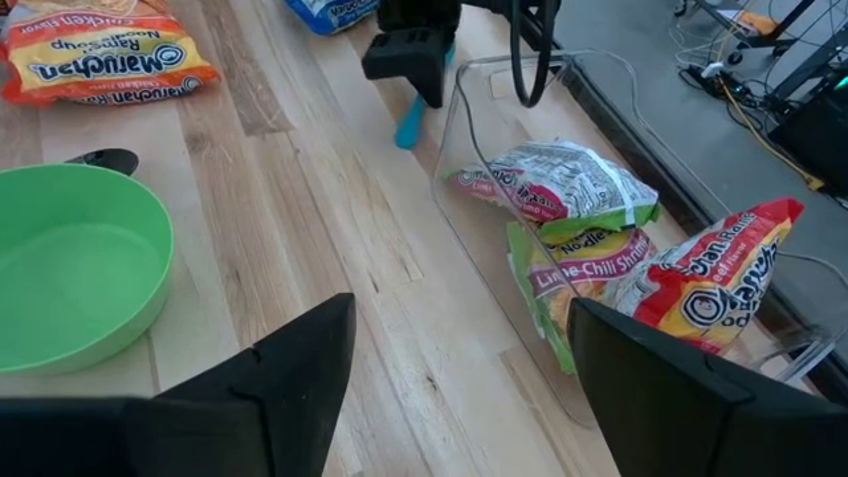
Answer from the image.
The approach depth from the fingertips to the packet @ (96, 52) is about 24.2 cm.
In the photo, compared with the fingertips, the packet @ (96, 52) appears higher.
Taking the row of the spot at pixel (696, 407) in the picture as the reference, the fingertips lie above it.
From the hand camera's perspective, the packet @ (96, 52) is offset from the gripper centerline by 7.6 cm up.
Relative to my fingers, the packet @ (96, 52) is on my left.
